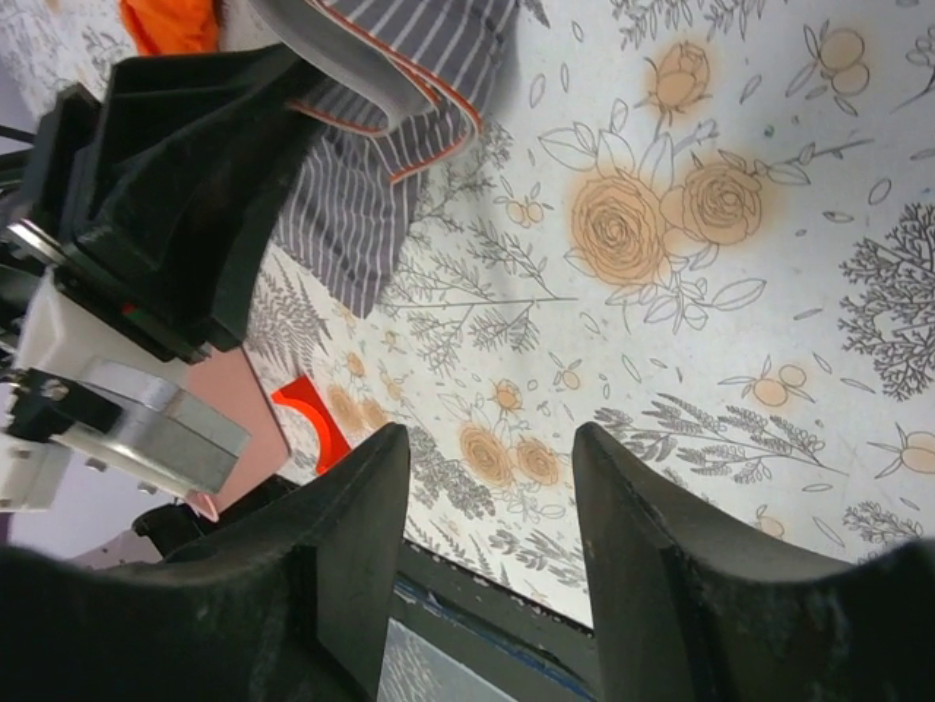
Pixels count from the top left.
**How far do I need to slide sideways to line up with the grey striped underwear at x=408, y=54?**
That's 27 mm to the left.

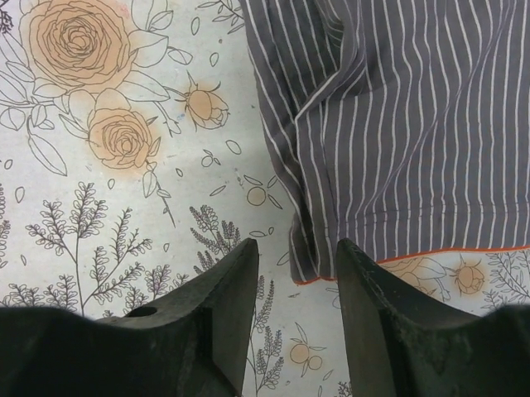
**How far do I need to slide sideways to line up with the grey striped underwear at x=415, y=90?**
That's 56 mm to the right.

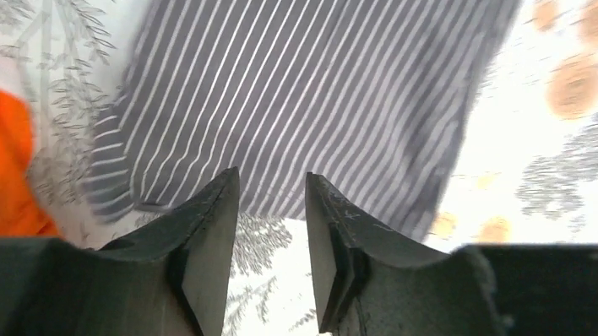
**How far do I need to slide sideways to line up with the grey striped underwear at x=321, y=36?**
That's 25 mm to the right.

